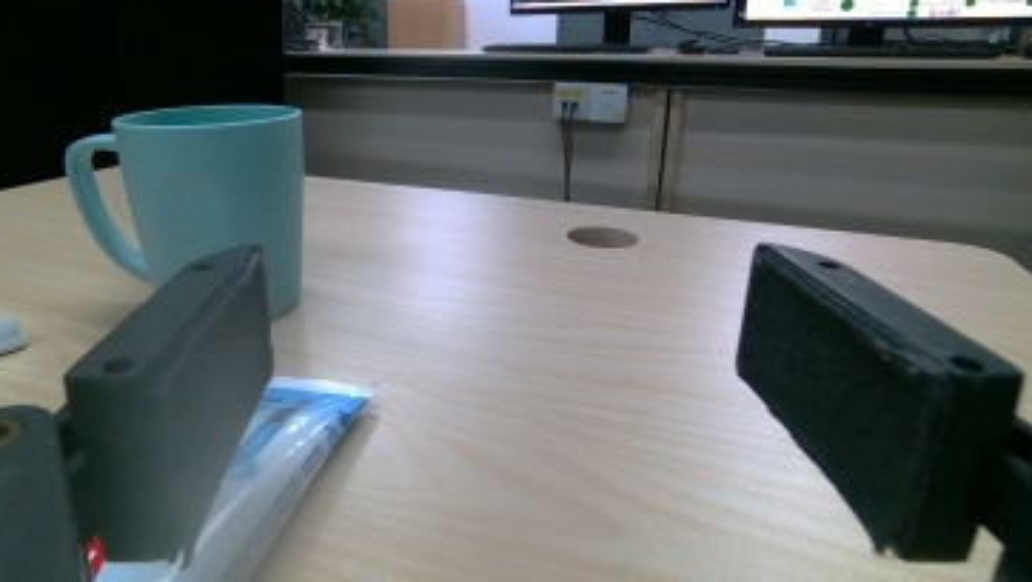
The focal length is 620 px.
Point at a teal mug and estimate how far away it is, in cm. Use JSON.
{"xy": [206, 158], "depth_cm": 26.6}
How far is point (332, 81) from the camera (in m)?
1.698
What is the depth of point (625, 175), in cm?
147.4
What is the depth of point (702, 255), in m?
0.405
